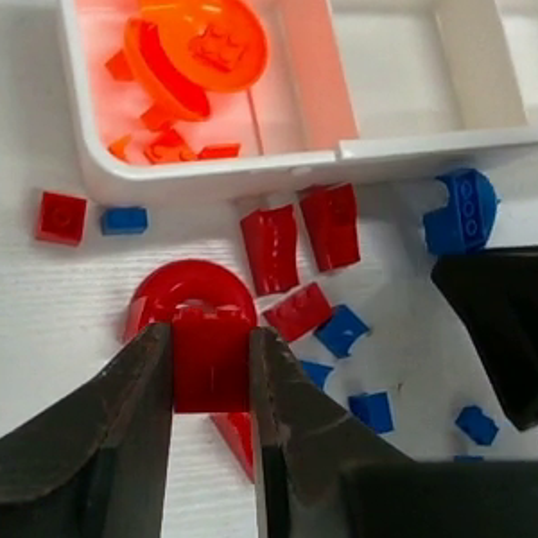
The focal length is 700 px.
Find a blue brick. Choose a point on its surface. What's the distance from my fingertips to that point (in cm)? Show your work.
Where the fingertips would meet: at (222, 341), depth ≈ 14.9 cm
Blue brick: at (121, 219), depth ≈ 25.8 cm
Ahead = object depth - fingertip depth = 25.8 - 14.9 = 10.9 cm
Right of the fingertips ≈ -4.2 cm
Down from the fingertips ≈ -3.3 cm
Straight-line distance = sqrt(ahead^2 + right^2 + down^2) = sqrt(10.9^2 + (-4.2)^2 + (-3.3)^2) = 12.1 cm
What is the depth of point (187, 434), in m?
0.262
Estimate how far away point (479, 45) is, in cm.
31.8
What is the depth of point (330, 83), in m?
0.276
